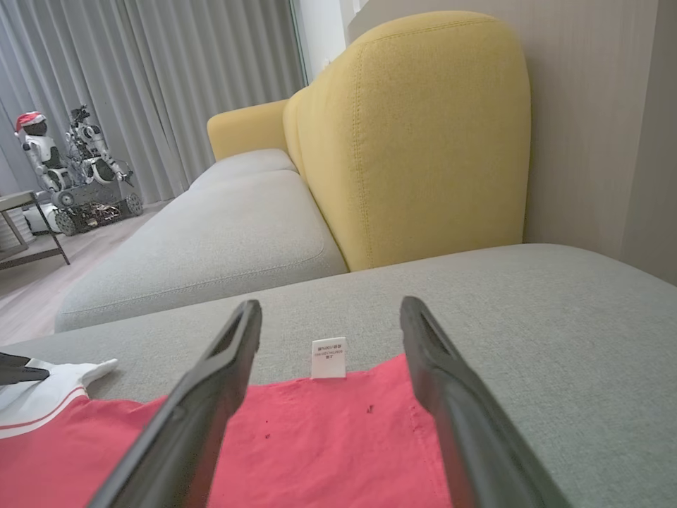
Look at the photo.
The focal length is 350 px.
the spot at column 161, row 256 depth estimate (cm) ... 68.8
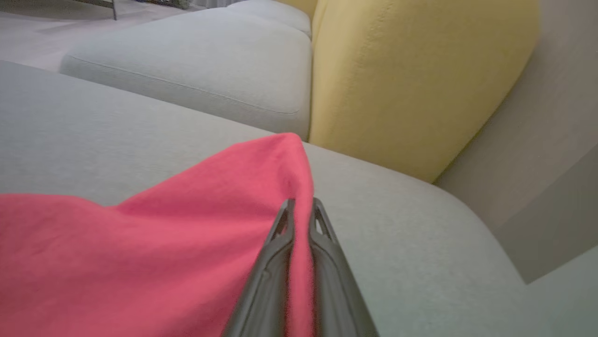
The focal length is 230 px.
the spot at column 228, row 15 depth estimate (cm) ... 97.8
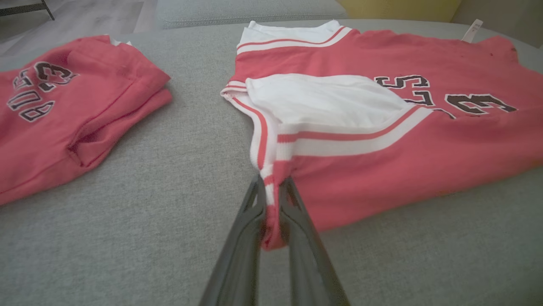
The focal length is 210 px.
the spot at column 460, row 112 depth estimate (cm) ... 18.9
